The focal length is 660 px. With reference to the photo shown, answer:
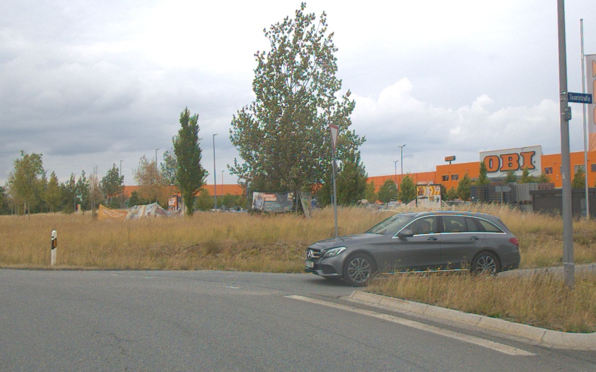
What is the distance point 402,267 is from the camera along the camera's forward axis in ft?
43.5

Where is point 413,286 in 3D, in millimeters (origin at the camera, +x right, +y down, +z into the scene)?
(1822, 1512, 10424)

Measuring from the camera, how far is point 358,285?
13019mm

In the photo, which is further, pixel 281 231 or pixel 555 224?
pixel 555 224

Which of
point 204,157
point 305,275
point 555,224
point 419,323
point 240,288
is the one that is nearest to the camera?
point 419,323

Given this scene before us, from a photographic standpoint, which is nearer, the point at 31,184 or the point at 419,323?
the point at 419,323

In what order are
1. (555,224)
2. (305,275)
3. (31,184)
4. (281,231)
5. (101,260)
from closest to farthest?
(305,275) → (101,260) → (281,231) → (555,224) → (31,184)

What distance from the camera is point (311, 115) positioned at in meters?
36.2

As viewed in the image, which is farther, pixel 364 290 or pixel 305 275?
pixel 305 275

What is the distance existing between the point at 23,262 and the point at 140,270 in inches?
181

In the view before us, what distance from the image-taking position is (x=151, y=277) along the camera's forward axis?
48.8ft

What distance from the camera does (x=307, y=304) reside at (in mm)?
10277

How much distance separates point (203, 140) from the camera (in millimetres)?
46908

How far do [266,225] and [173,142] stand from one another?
26147mm

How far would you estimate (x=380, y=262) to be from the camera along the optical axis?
13.2 metres

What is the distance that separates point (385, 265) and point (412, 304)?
11.7 ft

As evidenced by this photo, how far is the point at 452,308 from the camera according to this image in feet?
30.0

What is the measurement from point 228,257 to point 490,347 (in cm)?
1356

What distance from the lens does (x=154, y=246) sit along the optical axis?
2168 cm

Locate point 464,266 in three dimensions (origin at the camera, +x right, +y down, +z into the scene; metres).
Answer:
(2.82, 1.30, 11.20)

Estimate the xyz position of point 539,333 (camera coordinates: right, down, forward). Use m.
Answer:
(2.74, 1.59, 7.48)

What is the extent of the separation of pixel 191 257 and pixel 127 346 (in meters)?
9.94

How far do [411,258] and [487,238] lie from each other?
1.83 meters
